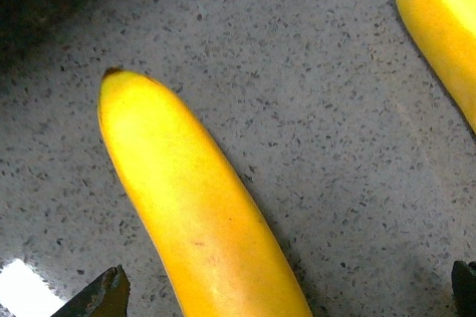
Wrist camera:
Input: how far in front of the tool tip is the glossy yellow banana near [206, 244], along the approach
No need to be exact.
Output: 1 cm
Input: Is the tool tip left of the glossy yellow banana near [206, 244]?
A: Yes B: No
Output: B
